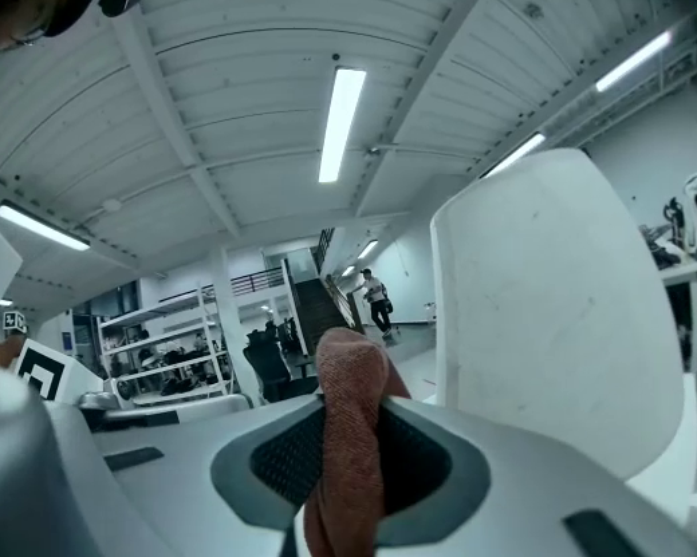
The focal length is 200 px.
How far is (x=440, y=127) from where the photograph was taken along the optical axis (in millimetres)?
2072

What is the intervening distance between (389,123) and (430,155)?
3.246ft

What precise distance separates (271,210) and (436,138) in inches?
100.70

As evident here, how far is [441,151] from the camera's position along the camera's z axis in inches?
97.32

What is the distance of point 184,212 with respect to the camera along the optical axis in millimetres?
2247

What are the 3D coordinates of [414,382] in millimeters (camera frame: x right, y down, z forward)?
(854, 1325, 2311)

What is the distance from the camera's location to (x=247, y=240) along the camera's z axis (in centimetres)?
310.1

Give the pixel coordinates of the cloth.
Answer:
[353, 457]

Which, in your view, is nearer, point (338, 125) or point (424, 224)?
point (338, 125)

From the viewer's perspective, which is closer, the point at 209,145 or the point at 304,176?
the point at 209,145

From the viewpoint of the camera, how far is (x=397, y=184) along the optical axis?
312.5 centimetres

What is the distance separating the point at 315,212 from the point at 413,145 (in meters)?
1.866

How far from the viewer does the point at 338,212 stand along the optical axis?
11.576 feet

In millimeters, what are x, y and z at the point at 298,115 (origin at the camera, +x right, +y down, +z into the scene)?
(-471, -1539, 1619)

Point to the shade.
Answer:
(554, 309)

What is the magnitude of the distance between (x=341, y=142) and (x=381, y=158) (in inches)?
35.28

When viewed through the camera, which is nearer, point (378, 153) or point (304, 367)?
point (378, 153)

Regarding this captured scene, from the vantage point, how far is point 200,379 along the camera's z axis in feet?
7.646

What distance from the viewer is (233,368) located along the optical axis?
253.3 centimetres
